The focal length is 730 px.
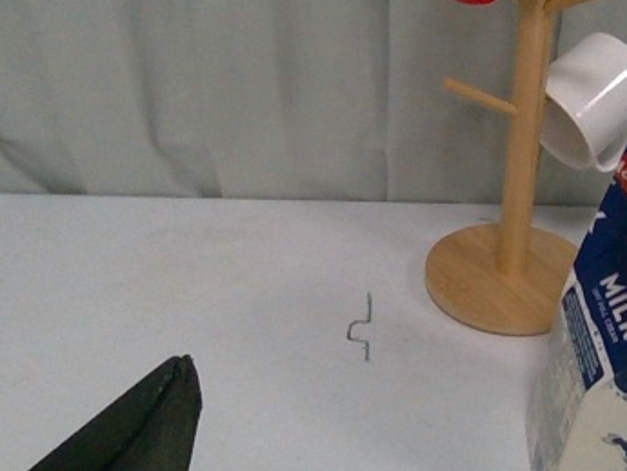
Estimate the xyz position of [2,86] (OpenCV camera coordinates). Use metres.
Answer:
(-0.241, -0.117, 0.602)

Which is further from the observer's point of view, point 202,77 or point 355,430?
point 202,77

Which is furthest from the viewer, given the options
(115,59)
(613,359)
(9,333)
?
(115,59)

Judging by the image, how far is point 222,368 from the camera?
0.48 meters

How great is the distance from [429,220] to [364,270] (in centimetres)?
8.6

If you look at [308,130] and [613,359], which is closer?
[613,359]

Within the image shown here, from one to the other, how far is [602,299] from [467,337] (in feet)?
0.54

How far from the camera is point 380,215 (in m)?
0.62

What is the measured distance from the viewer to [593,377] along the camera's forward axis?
30.2cm

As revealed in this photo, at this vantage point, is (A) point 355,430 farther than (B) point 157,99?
No

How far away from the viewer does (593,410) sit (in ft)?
0.98

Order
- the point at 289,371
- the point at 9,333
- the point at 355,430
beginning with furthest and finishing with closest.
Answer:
the point at 9,333 → the point at 289,371 → the point at 355,430

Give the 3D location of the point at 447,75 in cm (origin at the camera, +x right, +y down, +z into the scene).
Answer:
(10.0, -11.9, 53.2)

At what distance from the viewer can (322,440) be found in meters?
0.42

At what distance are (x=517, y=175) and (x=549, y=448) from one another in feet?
0.60

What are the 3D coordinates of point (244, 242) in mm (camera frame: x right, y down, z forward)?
(-54, 5, 595)

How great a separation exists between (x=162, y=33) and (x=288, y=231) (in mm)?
180

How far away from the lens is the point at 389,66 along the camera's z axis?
0.53m

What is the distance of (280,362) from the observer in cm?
47.8

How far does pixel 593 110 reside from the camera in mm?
439

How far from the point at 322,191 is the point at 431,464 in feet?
0.95

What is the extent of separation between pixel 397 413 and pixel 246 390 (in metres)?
0.10

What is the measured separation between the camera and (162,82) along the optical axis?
1.903 feet
